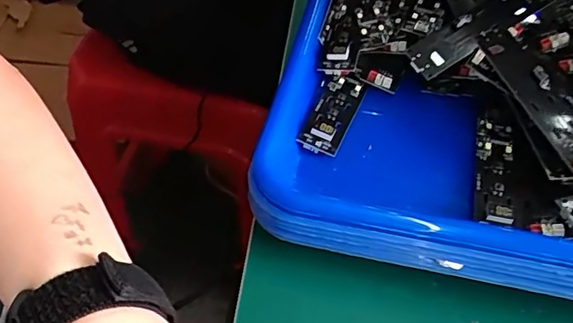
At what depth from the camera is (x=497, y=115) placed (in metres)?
0.319

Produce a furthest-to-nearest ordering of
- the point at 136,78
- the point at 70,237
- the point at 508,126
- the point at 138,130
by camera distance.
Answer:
the point at 138,130 > the point at 136,78 > the point at 508,126 > the point at 70,237

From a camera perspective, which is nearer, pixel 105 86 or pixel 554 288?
pixel 554 288

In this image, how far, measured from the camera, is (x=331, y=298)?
0.925 ft

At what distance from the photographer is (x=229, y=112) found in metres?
0.643

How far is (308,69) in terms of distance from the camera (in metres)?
0.333

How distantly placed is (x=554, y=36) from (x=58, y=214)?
28.3cm

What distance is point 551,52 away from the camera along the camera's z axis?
1.024 ft

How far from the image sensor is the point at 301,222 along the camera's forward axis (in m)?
0.263

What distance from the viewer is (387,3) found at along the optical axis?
351 millimetres

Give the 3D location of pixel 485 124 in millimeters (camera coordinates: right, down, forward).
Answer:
(117, -22, 315)

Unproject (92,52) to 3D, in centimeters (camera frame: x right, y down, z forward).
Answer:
(-22.9, -12.9, 62.7)

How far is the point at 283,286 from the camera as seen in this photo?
288 millimetres

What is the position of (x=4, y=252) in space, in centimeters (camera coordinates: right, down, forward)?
(-12.1, 3.9, 22.8)

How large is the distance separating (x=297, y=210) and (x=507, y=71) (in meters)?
0.143

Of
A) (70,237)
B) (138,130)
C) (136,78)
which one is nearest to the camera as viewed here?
(70,237)

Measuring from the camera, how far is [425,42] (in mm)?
320

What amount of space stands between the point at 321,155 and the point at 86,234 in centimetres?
13.5

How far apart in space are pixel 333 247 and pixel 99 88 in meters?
0.490

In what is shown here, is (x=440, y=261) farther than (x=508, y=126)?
No

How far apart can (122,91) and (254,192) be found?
1.448 ft

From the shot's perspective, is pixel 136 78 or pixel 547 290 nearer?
pixel 547 290

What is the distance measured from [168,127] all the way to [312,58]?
1.244 feet
